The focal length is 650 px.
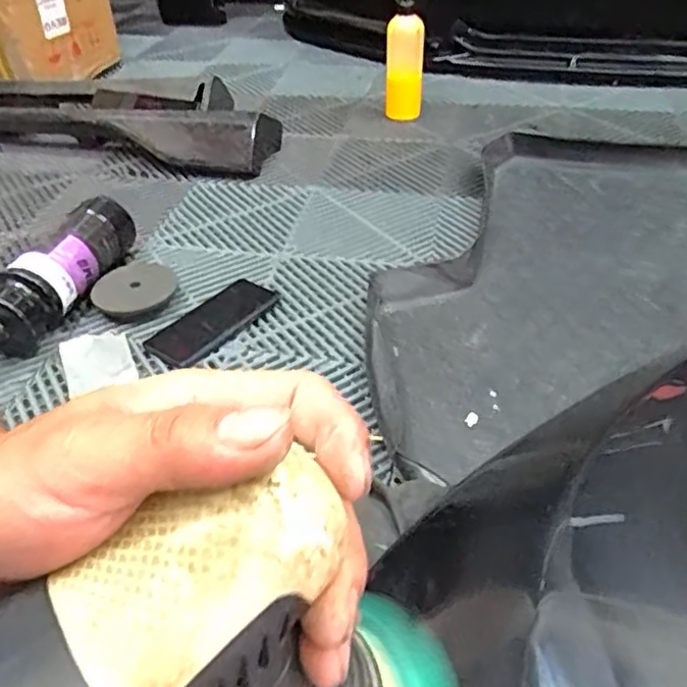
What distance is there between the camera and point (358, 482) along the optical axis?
174mm

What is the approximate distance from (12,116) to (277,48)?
2.314 ft

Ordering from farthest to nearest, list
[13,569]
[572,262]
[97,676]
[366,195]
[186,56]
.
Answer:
[186,56]
[366,195]
[572,262]
[13,569]
[97,676]

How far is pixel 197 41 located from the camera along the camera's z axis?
5.606 feet

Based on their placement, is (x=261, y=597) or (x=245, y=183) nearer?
(x=261, y=597)

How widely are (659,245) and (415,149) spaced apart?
452 millimetres

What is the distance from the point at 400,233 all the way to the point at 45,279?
1.482 ft

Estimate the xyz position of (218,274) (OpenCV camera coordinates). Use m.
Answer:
(-0.162, -0.090, 0.851)

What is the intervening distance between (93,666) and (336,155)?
3.473 feet

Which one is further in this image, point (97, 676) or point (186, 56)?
point (186, 56)

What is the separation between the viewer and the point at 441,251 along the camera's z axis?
85.1 cm

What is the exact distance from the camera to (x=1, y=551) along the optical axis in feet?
0.565

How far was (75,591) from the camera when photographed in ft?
0.554

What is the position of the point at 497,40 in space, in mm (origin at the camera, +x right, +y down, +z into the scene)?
(305, -599, 1293)

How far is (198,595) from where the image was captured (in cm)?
15.6

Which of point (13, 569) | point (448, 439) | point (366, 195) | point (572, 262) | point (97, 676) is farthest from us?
point (366, 195)

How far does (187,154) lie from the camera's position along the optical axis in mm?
1091

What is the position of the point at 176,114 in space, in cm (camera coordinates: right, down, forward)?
(-28.1, -38.6, 110.4)

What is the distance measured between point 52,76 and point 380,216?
2.520 ft

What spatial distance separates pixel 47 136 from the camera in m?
1.152

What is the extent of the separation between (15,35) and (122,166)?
37.5 centimetres

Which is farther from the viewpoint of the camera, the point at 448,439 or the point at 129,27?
the point at 129,27

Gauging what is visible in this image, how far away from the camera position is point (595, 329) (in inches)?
28.46
